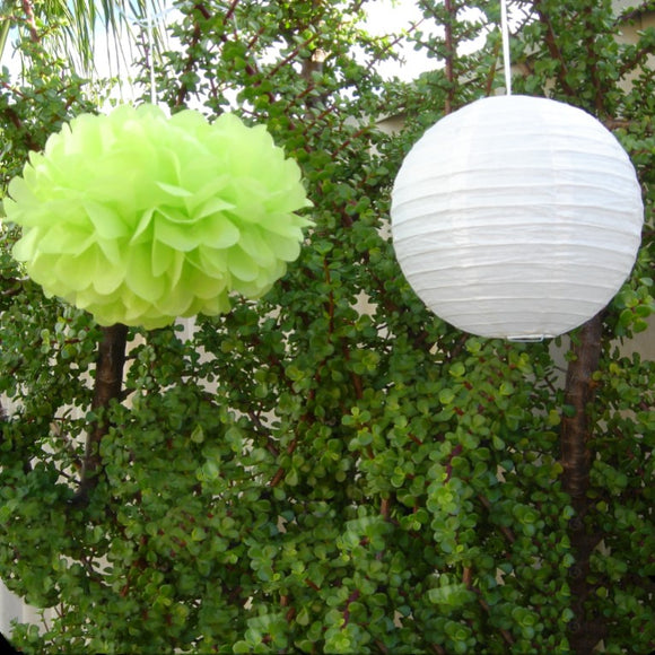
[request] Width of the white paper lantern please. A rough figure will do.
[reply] 0.3 m
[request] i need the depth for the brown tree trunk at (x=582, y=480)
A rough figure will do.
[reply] 2.0 m
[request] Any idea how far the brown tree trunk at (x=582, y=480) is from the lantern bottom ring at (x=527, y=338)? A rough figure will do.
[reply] 0.5 m
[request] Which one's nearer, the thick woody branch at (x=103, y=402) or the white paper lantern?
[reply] the white paper lantern
